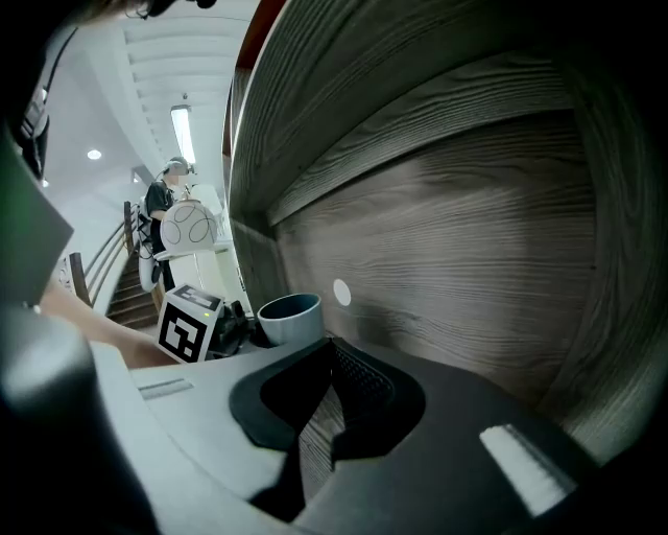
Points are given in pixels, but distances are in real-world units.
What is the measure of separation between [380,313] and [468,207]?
165 millimetres

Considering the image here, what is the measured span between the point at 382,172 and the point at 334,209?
0.096 meters

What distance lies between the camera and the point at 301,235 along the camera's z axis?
340mm

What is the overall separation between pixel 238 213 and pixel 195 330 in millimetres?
374

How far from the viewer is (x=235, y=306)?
0.607 ft

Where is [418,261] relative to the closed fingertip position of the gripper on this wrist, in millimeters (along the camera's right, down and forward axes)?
(93, -56, 45)

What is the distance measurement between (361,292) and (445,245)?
0.444 feet

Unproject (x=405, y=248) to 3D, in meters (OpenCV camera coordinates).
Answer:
(0.075, -0.018, 0.160)

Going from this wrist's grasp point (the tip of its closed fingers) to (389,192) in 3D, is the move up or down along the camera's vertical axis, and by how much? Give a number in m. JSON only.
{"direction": "up", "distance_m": 0.130}

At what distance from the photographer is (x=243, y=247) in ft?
1.446

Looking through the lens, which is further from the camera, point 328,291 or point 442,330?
point 328,291

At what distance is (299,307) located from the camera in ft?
0.726

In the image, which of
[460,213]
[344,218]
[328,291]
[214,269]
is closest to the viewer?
[460,213]

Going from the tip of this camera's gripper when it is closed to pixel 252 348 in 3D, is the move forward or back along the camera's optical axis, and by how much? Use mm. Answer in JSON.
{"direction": "forward", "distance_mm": 40}

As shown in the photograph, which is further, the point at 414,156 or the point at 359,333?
the point at 359,333

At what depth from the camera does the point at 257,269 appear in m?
0.464

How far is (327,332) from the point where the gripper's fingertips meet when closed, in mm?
273

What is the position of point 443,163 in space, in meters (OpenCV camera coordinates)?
(0.092, -0.086, 0.106)

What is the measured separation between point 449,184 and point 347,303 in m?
0.223

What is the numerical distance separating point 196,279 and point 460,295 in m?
1.113

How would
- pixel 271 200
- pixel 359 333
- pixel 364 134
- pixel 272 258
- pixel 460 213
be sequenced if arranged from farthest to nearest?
pixel 272 258, pixel 271 200, pixel 359 333, pixel 364 134, pixel 460 213

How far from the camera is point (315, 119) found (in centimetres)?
12.1

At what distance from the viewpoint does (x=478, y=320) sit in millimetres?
111

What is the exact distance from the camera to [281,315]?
21.3cm

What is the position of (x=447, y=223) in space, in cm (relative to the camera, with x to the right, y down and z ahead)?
(9.9, -3.7, 11.9)

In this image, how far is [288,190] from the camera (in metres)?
0.302
